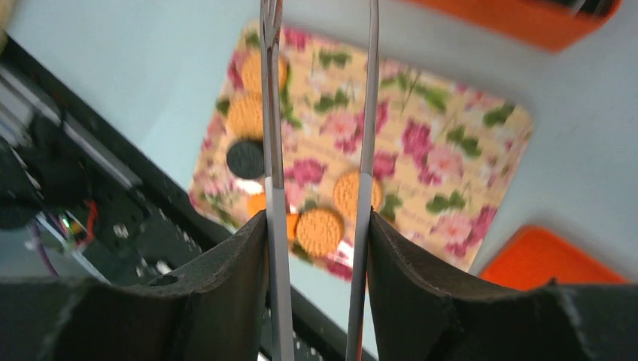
> Could you work out the 3D offset from the gripper's fingertips to the golden cookie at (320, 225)? Three numbers please, in cm, along the camera axes: x forward, y right, z up.
(17.9, 0.0, -2.8)
